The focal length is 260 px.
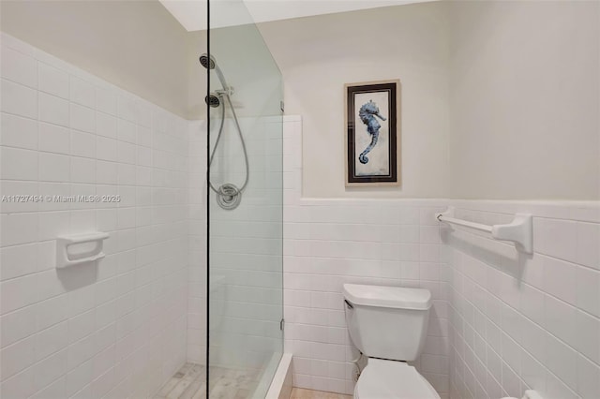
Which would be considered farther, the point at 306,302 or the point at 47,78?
the point at 306,302

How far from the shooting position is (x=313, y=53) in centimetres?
162

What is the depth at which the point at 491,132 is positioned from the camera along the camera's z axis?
41.0 inches

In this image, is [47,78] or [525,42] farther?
[47,78]

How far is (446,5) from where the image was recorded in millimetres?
1475

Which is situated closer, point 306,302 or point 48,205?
point 48,205

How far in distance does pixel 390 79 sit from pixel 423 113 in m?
0.29

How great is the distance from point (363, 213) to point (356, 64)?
3.00ft

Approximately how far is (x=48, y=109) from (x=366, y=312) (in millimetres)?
1672

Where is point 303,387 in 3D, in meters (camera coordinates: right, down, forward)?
(0.02, 1.16, 1.57)

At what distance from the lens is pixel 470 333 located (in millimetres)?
1192

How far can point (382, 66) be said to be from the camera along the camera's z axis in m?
1.54

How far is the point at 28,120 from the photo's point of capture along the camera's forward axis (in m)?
0.94

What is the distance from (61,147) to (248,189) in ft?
2.59

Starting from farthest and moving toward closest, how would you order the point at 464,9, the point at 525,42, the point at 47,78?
the point at 464,9 → the point at 47,78 → the point at 525,42

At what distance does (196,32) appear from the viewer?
1.84m

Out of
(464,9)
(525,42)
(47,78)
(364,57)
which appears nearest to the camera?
(525,42)

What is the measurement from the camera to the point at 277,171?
5.02 feet

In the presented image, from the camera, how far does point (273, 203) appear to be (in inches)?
56.7

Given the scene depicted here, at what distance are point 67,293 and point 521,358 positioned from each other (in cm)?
172

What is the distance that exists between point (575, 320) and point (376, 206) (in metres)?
0.96

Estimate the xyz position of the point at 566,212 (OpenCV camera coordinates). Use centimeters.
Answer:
(70, 3, 67)

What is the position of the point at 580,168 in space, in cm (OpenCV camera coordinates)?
(70, -8, 64)
